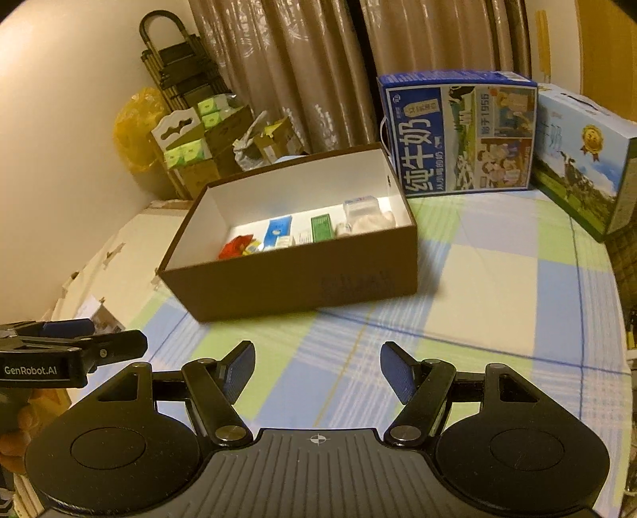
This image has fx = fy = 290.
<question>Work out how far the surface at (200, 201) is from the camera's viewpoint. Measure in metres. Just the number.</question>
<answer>0.513</answer>
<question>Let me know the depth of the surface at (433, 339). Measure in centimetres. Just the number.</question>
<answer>34.2</answer>
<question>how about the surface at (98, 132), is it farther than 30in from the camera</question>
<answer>Yes</answer>
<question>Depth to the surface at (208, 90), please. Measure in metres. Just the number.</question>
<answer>1.677</answer>
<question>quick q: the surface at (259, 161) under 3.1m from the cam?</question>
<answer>Yes</answer>
